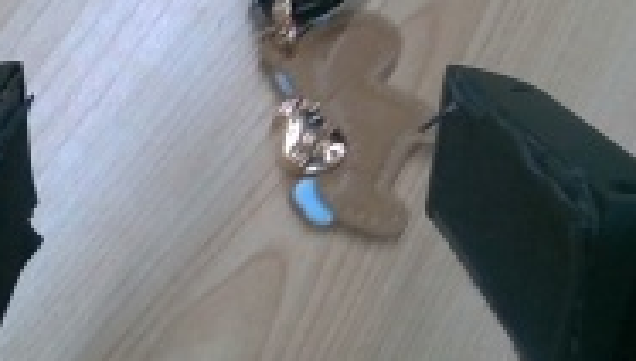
- real distance the small shiny charm @ <307, 134> to the point at <464, 328> (centimetres): 6
- the point at <559, 35> camera depth (centimetres): 21
- depth at the point at <127, 42> (centimetres): 18
- est. distance the point at <406, 209> to the flat tan figure-shaped tag @ <365, 131> (centimetres): 2
- the point at <386, 185> observed depth (centimetres): 18
